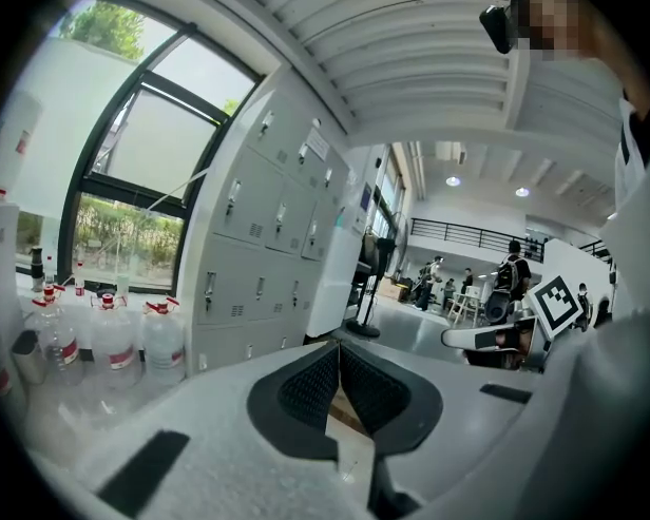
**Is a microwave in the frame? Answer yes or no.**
No

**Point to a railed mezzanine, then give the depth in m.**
(464, 232), 4.87 m

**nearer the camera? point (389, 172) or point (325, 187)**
Point (325, 187)

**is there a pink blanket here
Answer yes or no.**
No

